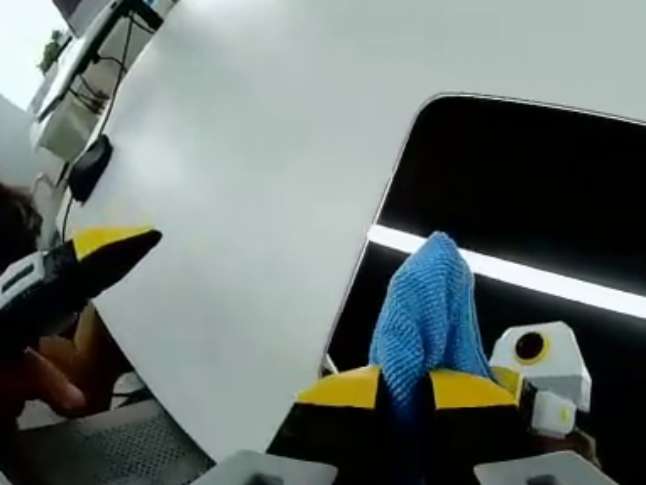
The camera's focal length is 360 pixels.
Out of the point at (394,218) and the point at (257,71), closest to the camera is the point at (394,218).
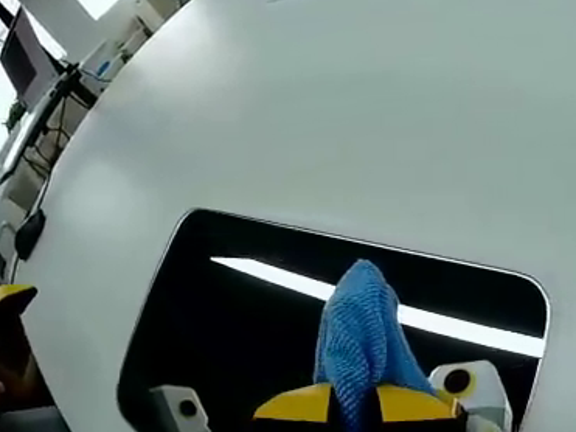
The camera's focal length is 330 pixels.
Out of the point at (168,204) and the point at (326,347), closest to the camera is the point at (326,347).
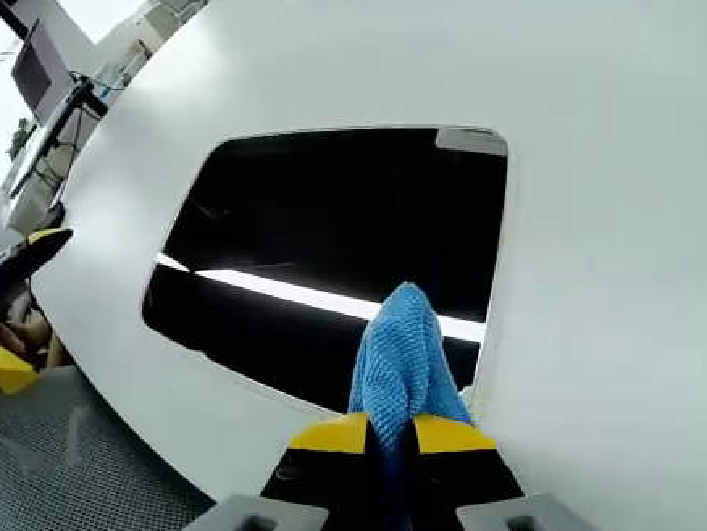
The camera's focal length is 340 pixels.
Out of the point at (347,254) and the point at (238,126), closest to the camera is the point at (347,254).
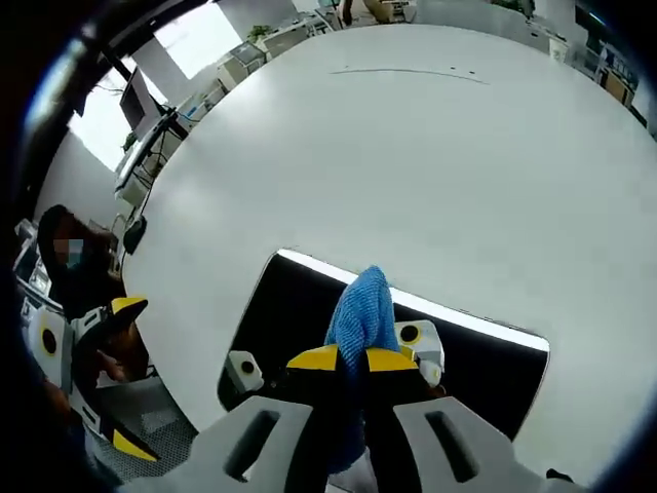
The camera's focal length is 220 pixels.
Out of the point at (370,230) and the point at (265,79), closest to the camera is the point at (370,230).
